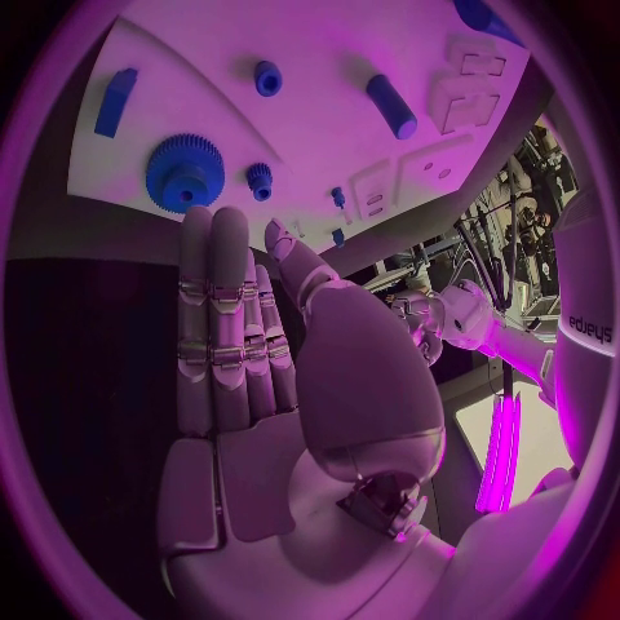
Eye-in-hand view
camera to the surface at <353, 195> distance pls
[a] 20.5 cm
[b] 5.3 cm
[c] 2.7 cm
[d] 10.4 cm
a
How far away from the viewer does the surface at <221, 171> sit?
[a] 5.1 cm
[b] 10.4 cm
b
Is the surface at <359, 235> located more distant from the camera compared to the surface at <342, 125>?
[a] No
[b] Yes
b
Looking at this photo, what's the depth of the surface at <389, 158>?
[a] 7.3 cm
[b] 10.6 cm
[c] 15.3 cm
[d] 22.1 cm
c
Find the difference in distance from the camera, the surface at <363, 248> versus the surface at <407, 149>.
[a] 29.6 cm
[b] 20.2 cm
a
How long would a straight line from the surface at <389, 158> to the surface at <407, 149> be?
2.4 cm
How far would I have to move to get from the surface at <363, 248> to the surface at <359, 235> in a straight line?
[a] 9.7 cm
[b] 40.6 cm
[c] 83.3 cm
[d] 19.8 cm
a
